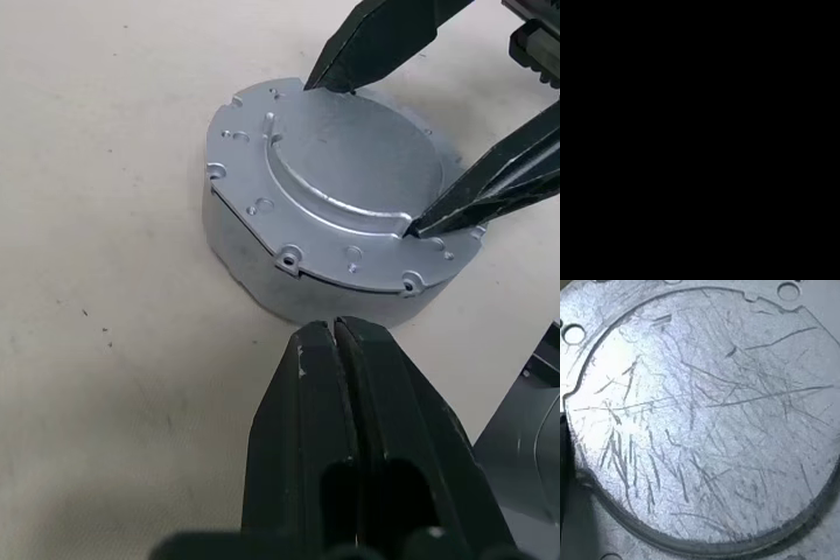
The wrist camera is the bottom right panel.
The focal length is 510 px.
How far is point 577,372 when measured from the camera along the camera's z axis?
103 millimetres

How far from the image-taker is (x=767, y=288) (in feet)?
0.354

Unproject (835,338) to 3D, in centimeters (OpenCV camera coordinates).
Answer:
(2.8, -1.7, 10.7)

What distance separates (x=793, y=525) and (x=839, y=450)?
0.056 ft

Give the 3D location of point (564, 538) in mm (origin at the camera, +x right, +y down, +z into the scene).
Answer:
(-26, 23, 97)

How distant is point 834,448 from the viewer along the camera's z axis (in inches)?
3.90

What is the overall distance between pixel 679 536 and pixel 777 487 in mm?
20

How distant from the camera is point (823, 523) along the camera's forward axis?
9.7 cm

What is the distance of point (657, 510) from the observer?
0.306ft

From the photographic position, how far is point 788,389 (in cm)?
10.1

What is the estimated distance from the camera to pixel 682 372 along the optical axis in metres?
0.101

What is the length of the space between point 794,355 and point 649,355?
0.097 feet

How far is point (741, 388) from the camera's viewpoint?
10.0 centimetres

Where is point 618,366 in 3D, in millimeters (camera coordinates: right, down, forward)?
(-17, -11, 103)

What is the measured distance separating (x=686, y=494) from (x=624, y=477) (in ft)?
0.039

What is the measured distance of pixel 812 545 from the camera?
0.095m

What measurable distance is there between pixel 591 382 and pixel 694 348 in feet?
0.073
